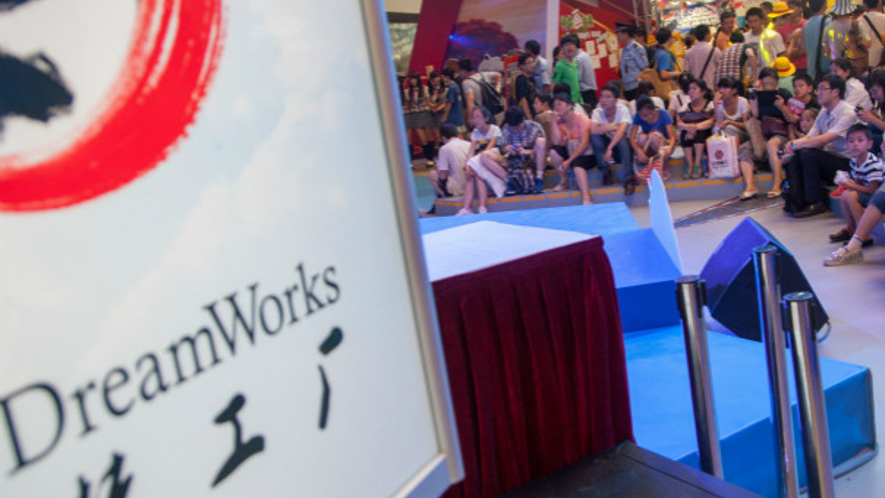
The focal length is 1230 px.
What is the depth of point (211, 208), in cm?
301.1
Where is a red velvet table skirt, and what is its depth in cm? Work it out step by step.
Position in the image: (532, 369)
Edge pixels: (494, 495), (564, 246)
Size in the image = sqrt((564 - 494)^2 + (495 - 246)^2) = 259 px
Physical size ≈ 83.3 cm
Distance from the camera = focal length * physical size / size in the image = 1230 * 83.3 / 259 = 395.6 cm
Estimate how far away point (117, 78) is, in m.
2.932
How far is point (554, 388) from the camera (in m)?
3.999
